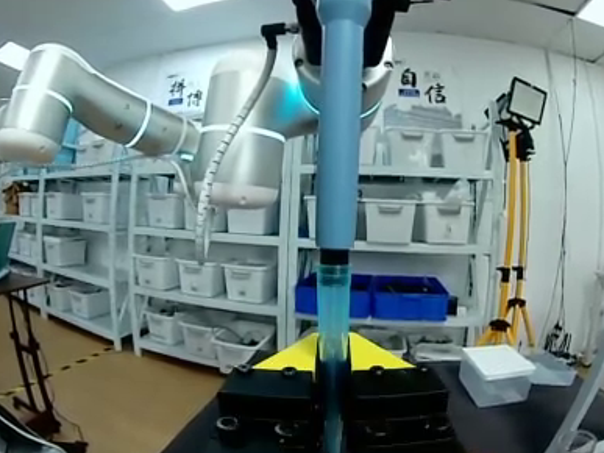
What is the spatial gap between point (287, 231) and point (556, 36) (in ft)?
8.61

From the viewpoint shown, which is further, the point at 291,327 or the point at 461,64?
the point at 461,64

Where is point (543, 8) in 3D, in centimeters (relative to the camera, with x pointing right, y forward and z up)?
(167.2, 146.7, 155.9)

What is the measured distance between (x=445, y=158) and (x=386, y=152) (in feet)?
1.15

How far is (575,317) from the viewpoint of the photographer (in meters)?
1.92

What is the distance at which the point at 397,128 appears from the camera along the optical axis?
175.6 centimetres

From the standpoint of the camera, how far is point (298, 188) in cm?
186.1

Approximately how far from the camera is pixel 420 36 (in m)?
2.20

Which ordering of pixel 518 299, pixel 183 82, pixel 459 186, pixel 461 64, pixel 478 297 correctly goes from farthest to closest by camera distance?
pixel 183 82
pixel 461 64
pixel 478 297
pixel 518 299
pixel 459 186

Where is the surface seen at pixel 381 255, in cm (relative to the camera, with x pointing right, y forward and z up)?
(55.9, 227.5, -20.5)

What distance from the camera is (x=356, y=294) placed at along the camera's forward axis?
5.654 ft

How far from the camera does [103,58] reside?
2689mm

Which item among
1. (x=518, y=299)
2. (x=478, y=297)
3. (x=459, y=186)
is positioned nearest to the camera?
(x=459, y=186)

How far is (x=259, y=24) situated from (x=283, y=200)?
1.58 metres

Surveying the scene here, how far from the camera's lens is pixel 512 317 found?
1.66 meters

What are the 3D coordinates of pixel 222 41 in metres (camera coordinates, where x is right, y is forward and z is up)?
(-0.759, 2.586, 1.654)

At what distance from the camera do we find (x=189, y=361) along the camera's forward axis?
2.16 meters

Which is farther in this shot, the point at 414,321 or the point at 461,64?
the point at 461,64

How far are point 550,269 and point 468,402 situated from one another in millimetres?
2208

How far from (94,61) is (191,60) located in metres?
1.28

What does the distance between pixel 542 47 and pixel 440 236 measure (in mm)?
2068

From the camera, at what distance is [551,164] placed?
1.98 m

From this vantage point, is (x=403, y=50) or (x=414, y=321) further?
(x=403, y=50)
